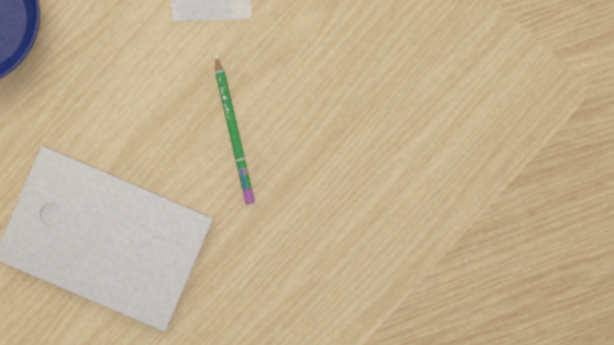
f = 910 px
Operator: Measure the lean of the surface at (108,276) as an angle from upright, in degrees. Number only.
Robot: 90
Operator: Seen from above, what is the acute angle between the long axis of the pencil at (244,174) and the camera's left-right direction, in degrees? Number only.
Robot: 77
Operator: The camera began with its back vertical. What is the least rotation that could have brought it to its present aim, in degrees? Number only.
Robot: 86
